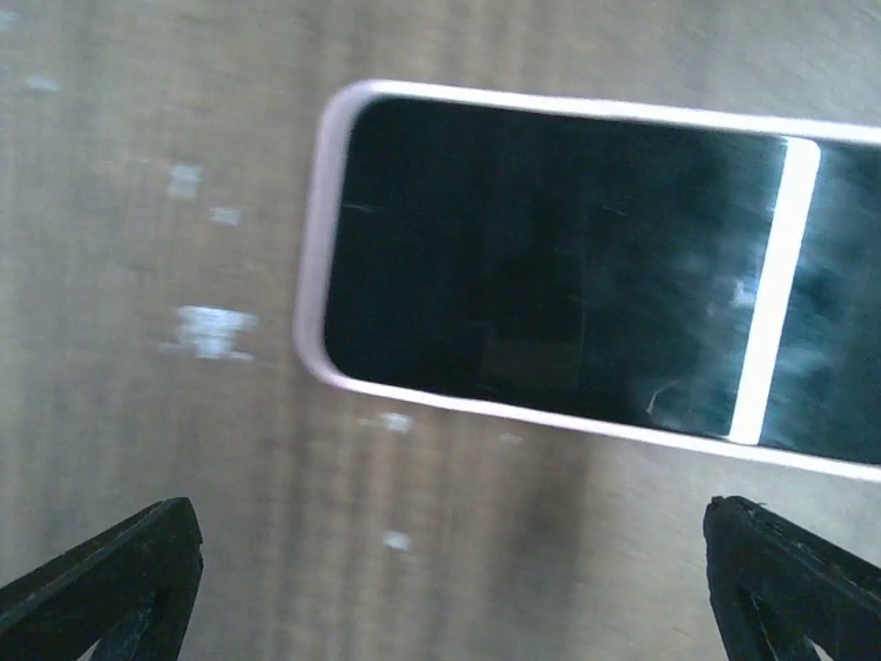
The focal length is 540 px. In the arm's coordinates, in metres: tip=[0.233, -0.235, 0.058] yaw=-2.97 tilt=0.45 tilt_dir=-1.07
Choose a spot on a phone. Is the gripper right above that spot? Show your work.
Phone: at (653, 274)
Where the gripper would land: (477, 464)
Error right in the picture ~ 0.044 m
Error up in the picture ~ 0.048 m
Picture right, in the arm's axes = (cos(yaw), sin(yaw)) = (cos(-2.97), sin(-2.97)) = (-0.985, -0.171)
Picture up, in the arm's axes = (-sin(yaw), cos(yaw)) = (0.171, -0.985)
Move = error right * picture right + error up * picture up = 0.044 * (-0.985, -0.171) + 0.048 * (0.171, -0.985) = (-0.035, -0.055) m
Target = tip + move = (0.233, -0.235) + (-0.035, -0.055) = (0.198, -0.290) m
Length of the move = sqrt((-0.035)**2 + (-0.055)**2) = 0.065 m
Lined up (within 0.02 m)? 0.065 >= 0.02, so no
